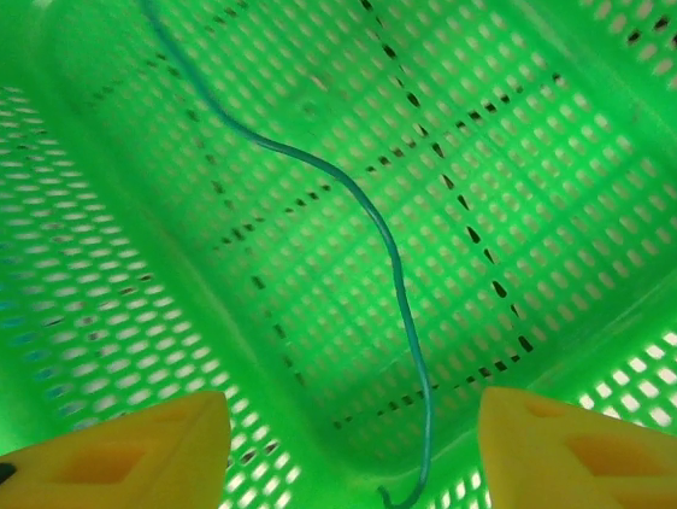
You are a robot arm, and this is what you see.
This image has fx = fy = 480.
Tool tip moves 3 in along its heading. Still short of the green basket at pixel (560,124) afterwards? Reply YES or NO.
YES
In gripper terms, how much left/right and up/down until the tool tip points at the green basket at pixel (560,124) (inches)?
right 3.3, up 1.2
